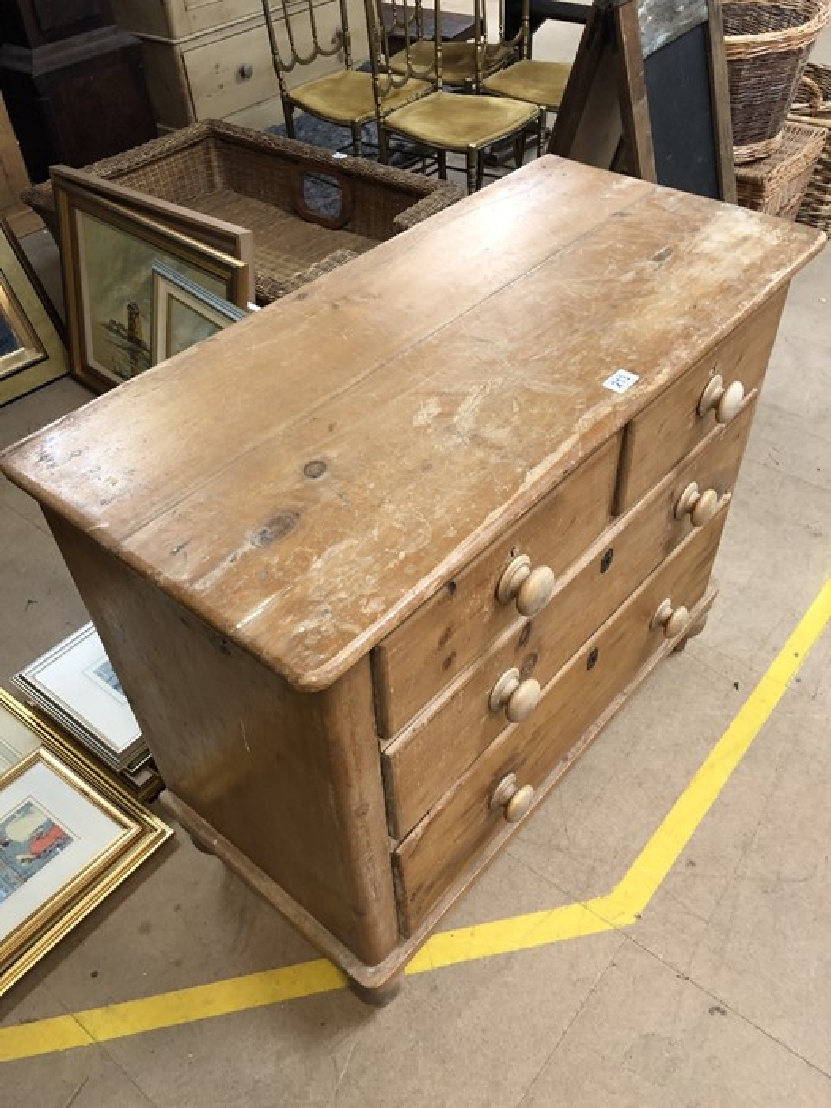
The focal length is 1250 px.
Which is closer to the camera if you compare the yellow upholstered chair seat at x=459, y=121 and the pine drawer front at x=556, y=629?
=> the pine drawer front
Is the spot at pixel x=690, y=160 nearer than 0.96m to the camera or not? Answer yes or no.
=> no
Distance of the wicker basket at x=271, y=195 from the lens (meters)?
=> about 3.01m
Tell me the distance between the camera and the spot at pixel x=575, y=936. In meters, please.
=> about 1.83m
